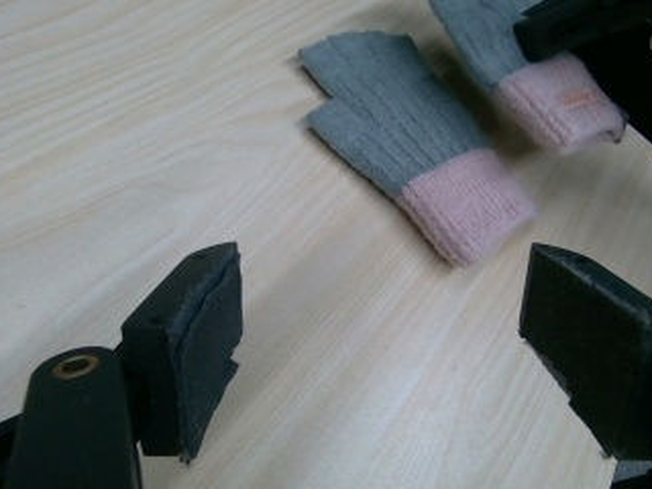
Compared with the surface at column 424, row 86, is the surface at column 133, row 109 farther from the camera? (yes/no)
No.
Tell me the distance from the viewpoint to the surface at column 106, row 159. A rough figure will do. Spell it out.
One hundred ninety-eight millimetres.
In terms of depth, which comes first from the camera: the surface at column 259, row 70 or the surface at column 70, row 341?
The surface at column 70, row 341.
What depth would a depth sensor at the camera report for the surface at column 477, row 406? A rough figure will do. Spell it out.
Two hundred millimetres.
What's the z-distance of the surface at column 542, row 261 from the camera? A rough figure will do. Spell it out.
Ninety-one millimetres.
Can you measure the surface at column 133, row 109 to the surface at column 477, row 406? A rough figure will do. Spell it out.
Two hundred fourteen millimetres.
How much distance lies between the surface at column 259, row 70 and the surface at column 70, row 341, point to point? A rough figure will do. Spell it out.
One hundred sixty-nine millimetres.
